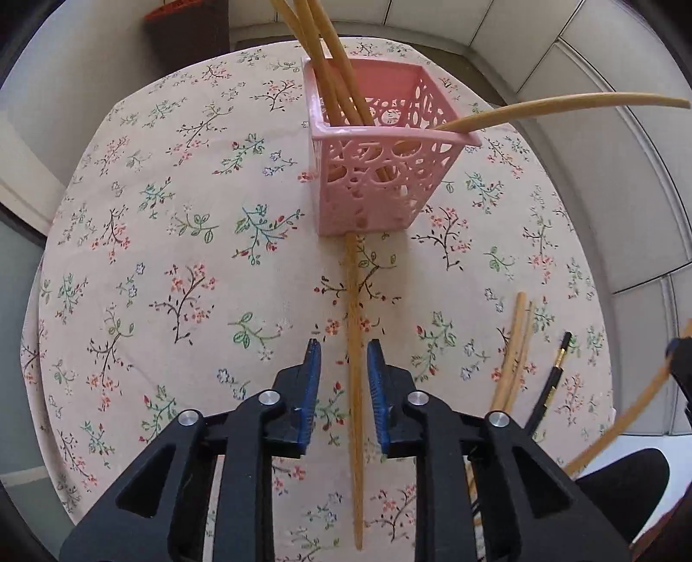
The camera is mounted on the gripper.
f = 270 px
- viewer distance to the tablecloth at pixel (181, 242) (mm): 171
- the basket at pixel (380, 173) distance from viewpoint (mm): 125
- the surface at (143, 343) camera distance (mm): 147
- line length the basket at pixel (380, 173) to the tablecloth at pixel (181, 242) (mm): 150
